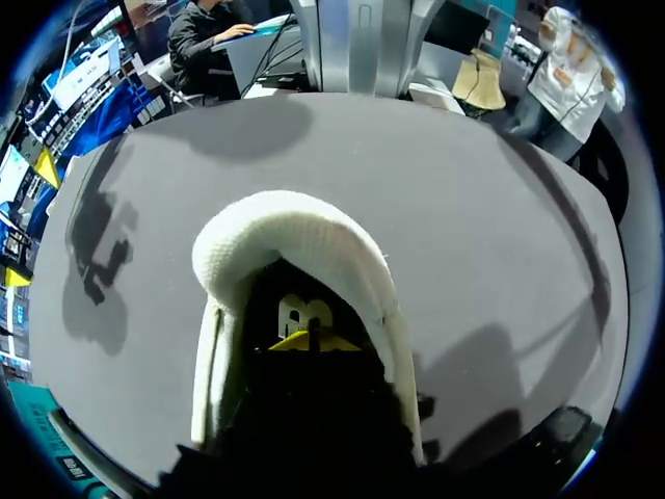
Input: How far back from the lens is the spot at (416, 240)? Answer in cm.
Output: I'd say 16.7 cm.
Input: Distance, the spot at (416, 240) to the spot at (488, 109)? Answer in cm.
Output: About 152.0 cm.
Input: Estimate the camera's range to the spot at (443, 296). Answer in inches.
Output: Approximately 5.8 in.
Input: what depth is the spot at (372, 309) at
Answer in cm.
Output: I'd estimate 7.3 cm.
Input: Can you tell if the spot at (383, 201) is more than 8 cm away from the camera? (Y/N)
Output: Y.
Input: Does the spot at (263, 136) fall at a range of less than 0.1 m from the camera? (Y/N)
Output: N.
